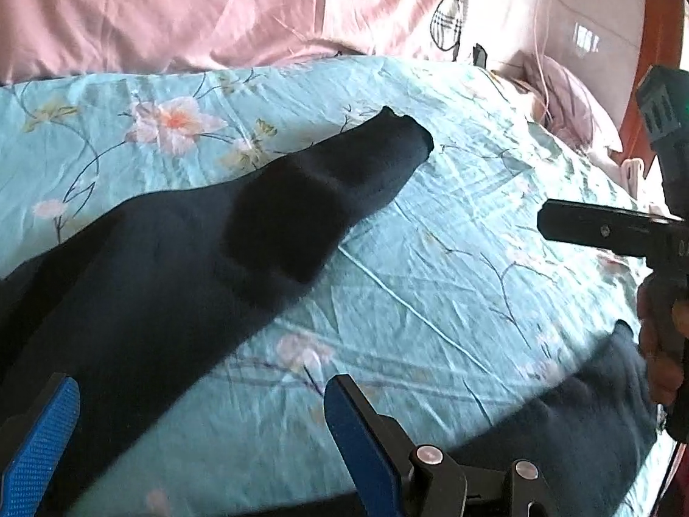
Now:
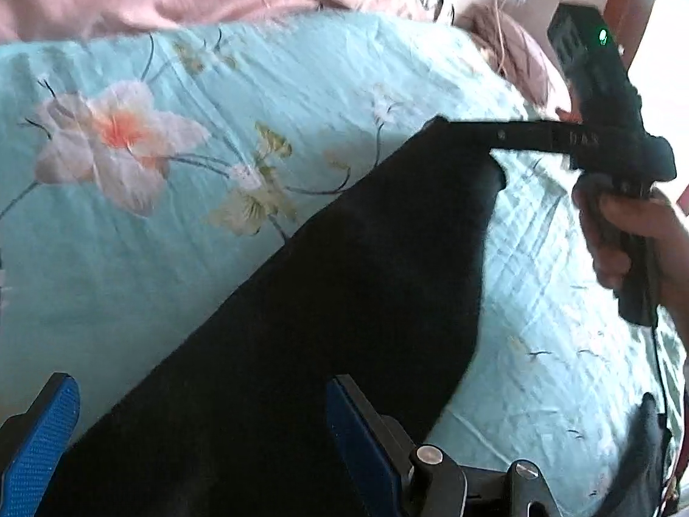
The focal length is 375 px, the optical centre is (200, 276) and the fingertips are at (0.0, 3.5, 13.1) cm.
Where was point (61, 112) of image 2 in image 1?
[143, 110]
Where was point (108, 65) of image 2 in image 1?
[174, 87]
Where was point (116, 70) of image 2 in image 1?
[179, 90]
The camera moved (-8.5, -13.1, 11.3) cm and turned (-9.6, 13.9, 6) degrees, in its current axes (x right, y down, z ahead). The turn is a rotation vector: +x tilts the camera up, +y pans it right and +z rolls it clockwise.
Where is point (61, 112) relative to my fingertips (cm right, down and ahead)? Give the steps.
Same point in image 1: (143, 110)
Lens distortion: too large to triangulate
Depth ≈ 21.5 cm
Right of the camera ≈ -9.0 cm
Down from the camera ≈ -10.7 cm
Offset = (right, down, depth) - fingertips = (-9.0, -10.7, 21.5) - (0.0, 3.5, 13.1) = (-9.0, -14.2, 8.4) cm
Between the fingers? no
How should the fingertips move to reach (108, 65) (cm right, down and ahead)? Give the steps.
Same point in image 1: (174, 87)
Lens distortion: significant, but it mostly cancels in the depth
Corrected for the turn = (174, 87) rotated by (9.6, -13.9, -6) degrees = (43, -5)
Parallax in y = -5 - 65 = -70 px
Pixels from centre = -5 - 276 = -281 px
Depth = (focal length × move down - pixels from centre × move ahead) / parallax = (375 × (-13.1) - (-281) × 11.3) / (-70) = (-4912.5 - (-3175.3)) / (-70) = -1737.2 / (-70) = 24.8 cm
Right of the camera ≈ -7.0 cm
Down from the camera ≈ -16.2 cm
Offset = (right, down, depth) - fingertips = (-7.0, -16.2, 24.8) - (0.0, 3.5, 13.1) = (-7.0, -19.7, 11.7) cm
Between the fingers? no
